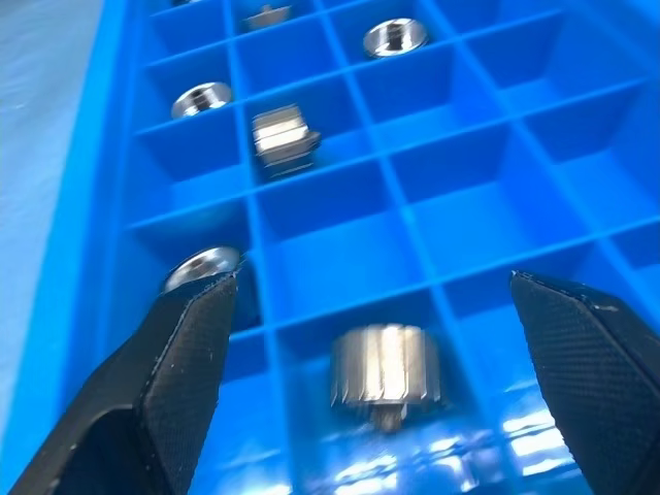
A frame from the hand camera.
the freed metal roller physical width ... 0.032 m
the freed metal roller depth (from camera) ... 0.119 m
